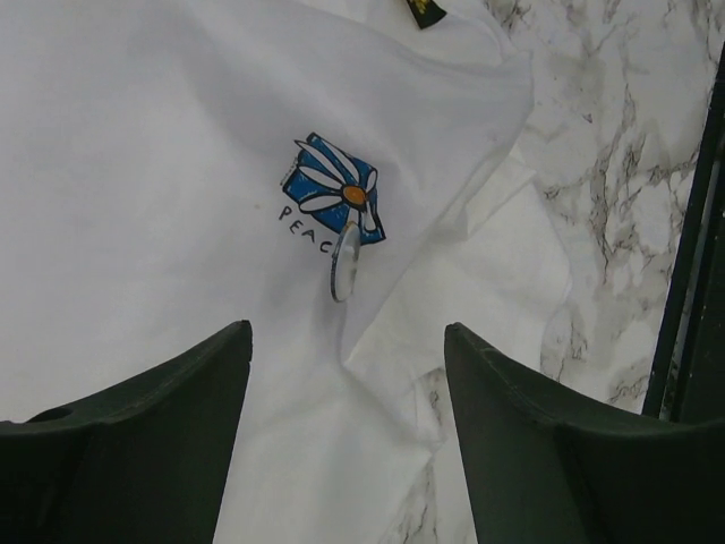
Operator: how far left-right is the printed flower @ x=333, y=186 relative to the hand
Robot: 1.2 cm to the left
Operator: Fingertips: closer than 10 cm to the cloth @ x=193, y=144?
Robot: No
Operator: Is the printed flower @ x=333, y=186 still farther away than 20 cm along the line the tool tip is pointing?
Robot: No
